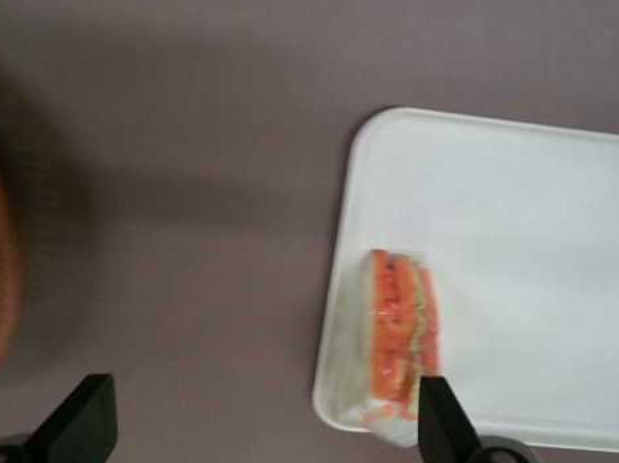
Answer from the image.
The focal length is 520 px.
Lining my fingers up with the tray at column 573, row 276 takes a sideways move of 21.0 cm to the right.
The along-axis distance from the fingertips to the tray works out to 21.7 cm.
